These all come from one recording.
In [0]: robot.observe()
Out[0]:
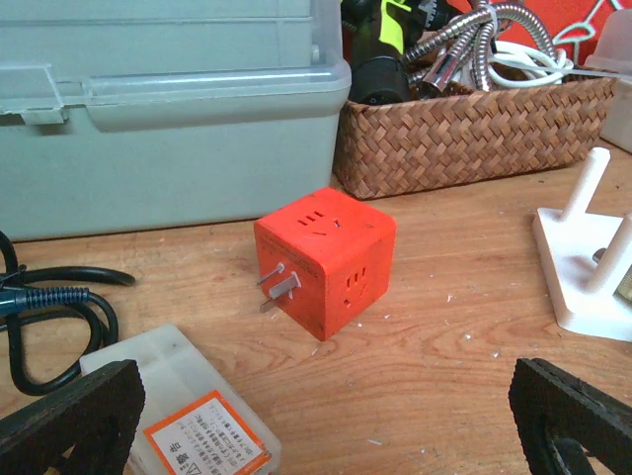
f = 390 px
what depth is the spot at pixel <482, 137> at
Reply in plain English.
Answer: Along the camera's viewing axis, the spot at pixel <482, 137> is 335 millimetres out.
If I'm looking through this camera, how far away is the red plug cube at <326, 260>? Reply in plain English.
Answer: The red plug cube at <326, 260> lies at roughly 193 millimetres from the camera.
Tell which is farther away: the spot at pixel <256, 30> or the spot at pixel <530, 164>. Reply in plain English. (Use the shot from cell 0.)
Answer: Of the two, the spot at pixel <256, 30> and the spot at pixel <530, 164>, the farther is the spot at pixel <530, 164>.
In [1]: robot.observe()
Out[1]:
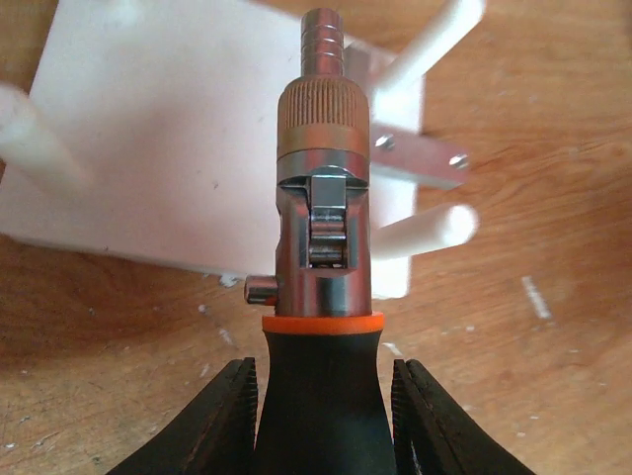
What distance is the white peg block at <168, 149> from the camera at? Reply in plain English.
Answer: From where the picture was taken, the white peg block at <168, 149> is about 149 millimetres away.
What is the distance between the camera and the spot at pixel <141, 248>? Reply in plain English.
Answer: The distance between the camera and the spot at pixel <141, 248> comes out to 141 millimetres.
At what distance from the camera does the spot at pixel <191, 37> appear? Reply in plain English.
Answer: The z-distance from the camera to the spot at pixel <191, 37> is 159 millimetres.
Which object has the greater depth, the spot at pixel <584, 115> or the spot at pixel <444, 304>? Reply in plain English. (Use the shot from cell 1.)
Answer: Of the two, the spot at pixel <584, 115> and the spot at pixel <444, 304>, the farther is the spot at pixel <584, 115>.
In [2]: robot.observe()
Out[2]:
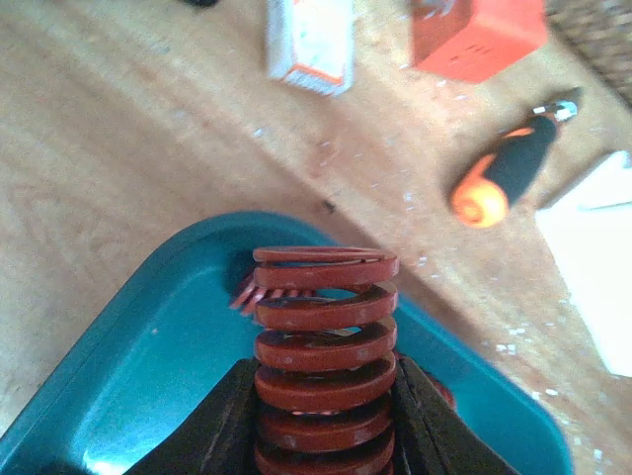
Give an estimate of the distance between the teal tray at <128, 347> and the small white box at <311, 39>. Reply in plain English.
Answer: In the real scene, the teal tray at <128, 347> and the small white box at <311, 39> are separated by 183 millimetres, point to point.
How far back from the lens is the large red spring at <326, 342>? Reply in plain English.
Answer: The camera is separated from the large red spring at <326, 342> by 67 millimetres.
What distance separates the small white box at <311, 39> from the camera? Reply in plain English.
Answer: The distance between the camera and the small white box at <311, 39> comes out to 211 millimetres.
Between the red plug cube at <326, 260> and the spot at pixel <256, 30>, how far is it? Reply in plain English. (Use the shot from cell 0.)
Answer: Measured point to point, the spot at pixel <256, 30> and the red plug cube at <326, 260> are 152 millimetres apart.
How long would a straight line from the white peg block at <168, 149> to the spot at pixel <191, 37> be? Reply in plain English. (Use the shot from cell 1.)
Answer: Between the white peg block at <168, 149> and the spot at pixel <191, 37>, the distance is 50 millimetres.
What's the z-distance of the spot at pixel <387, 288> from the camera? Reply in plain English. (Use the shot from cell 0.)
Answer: The range from the camera to the spot at pixel <387, 288> is 259 millimetres.
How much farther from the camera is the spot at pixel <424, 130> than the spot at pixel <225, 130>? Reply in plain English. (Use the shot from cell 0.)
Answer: Depth-wise, the spot at pixel <424, 130> exceeds the spot at pixel <225, 130> by 58 millimetres.
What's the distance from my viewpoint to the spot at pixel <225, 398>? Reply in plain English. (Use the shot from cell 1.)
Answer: The distance between the lens and the spot at pixel <225, 398> is 71 millimetres.
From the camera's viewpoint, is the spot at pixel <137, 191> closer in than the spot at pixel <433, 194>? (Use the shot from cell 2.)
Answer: yes
